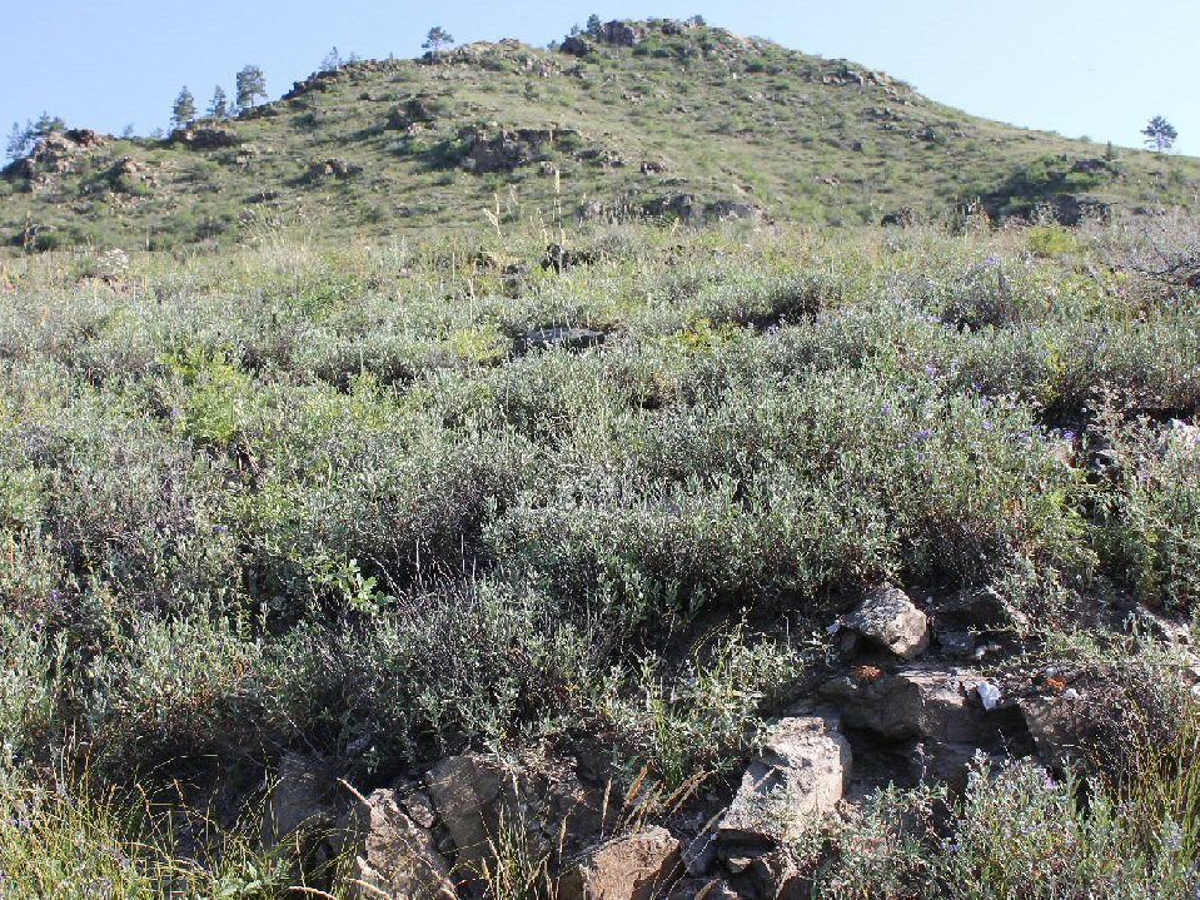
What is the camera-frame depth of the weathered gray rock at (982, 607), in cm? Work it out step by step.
Edges: (936, 609), (1027, 618)
Actual size across the line of sight ~ 29.1 cm
Size in pixels = sqrt((1027 - 936)**2 + (618 - 609)**2) = 91 px
Focal length ~ 870 px
Depth = focal length * actual size / size in pixels = 870 * 29.1 / 91 = 278.2 cm
